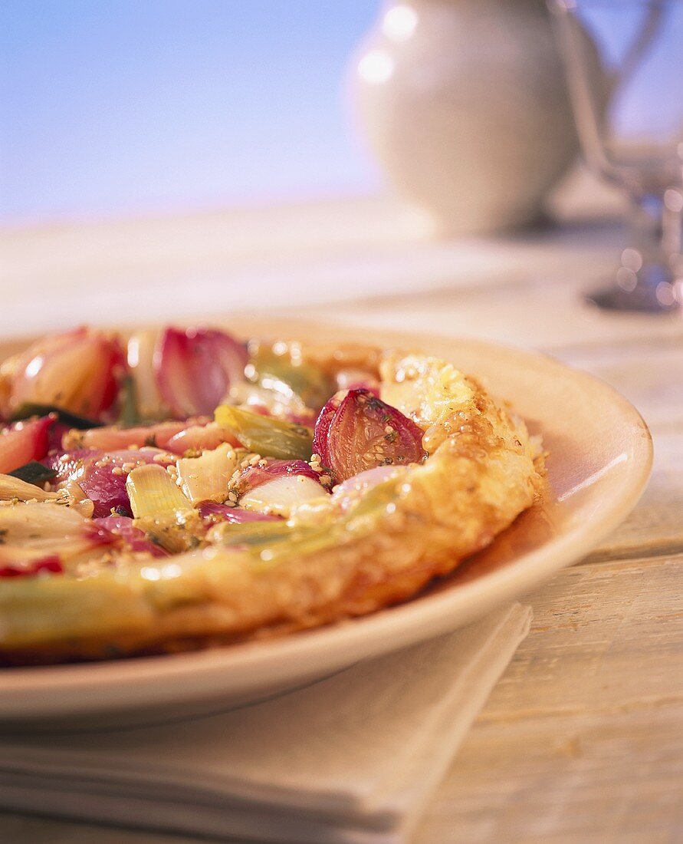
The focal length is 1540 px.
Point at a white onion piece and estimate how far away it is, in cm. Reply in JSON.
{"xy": [283, 495], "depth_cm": 49.7}
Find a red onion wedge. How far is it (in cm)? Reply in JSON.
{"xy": [103, 475], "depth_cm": 52.4}
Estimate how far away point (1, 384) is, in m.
0.633
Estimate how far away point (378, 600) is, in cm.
43.5
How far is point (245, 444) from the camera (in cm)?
54.7
